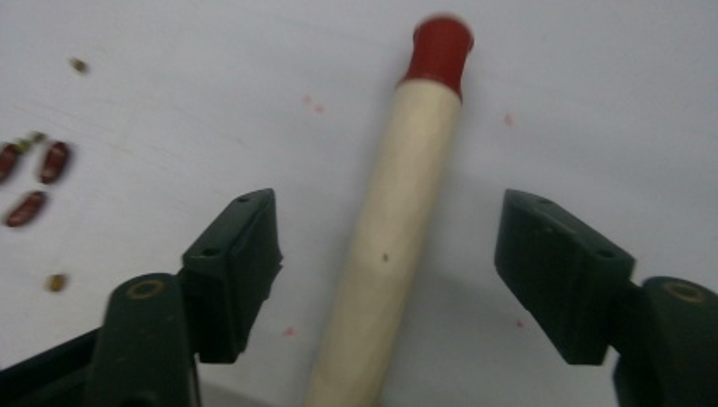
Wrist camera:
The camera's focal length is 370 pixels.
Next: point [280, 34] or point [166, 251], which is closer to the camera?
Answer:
Point [166, 251]
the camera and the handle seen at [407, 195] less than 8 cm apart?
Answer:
No
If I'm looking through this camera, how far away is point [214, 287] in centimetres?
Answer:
About 6.6 cm
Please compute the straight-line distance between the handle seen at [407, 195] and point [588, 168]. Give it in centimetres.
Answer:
About 7.6 cm
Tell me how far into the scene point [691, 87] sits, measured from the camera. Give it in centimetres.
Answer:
About 14.9 cm
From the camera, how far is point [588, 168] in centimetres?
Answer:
About 13.9 cm
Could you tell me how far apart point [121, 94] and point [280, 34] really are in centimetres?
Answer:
About 6.9 cm
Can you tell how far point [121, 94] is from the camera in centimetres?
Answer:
About 14.7 cm
